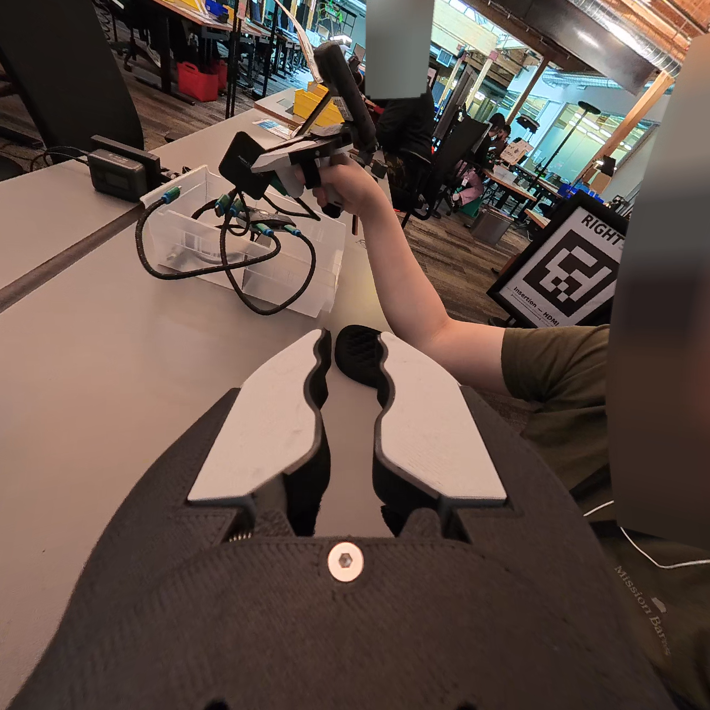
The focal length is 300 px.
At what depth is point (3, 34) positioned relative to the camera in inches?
21.65

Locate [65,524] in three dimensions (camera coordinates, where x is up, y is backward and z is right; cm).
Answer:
(-13.4, -23.7, -23.0)

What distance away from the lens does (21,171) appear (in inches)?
56.36

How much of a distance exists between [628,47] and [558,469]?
737.9 centimetres

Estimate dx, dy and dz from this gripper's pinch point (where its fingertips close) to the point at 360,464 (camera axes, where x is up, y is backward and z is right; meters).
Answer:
(-0.146, -0.228, 0.007)

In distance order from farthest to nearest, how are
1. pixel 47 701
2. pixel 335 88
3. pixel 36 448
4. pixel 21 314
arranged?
pixel 335 88 → pixel 21 314 → pixel 36 448 → pixel 47 701

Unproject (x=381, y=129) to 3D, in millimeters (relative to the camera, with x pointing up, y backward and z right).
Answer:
(1385, -1830, 162)

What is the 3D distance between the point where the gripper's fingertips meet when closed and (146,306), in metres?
0.40

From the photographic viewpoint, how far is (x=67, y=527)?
23.6 cm

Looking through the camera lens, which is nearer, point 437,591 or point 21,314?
point 437,591

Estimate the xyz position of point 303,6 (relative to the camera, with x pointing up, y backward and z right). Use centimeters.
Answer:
(565.0, -483.4, -84.3)

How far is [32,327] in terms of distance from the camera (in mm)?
331

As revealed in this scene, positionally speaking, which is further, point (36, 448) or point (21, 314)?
point (21, 314)

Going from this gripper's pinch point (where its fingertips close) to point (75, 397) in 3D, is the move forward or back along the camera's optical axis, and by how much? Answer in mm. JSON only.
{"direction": "forward", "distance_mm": 157}

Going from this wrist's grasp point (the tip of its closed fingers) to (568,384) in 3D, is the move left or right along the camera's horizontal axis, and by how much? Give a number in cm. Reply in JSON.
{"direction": "right", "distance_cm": 28.9}

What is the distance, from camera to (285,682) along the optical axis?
39 millimetres

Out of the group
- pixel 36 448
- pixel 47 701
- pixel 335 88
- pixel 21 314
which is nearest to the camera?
pixel 47 701

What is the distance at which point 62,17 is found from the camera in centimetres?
68.2

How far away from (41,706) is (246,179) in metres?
0.47

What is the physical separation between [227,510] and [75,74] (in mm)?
1151

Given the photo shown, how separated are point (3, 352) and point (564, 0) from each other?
712.4 centimetres

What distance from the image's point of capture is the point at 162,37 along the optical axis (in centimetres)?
298.3

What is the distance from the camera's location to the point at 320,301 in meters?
0.51

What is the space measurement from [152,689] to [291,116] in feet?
6.95

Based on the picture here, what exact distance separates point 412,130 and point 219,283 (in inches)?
77.56

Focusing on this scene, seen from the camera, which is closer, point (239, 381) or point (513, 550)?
point (513, 550)

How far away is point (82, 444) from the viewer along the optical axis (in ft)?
0.91
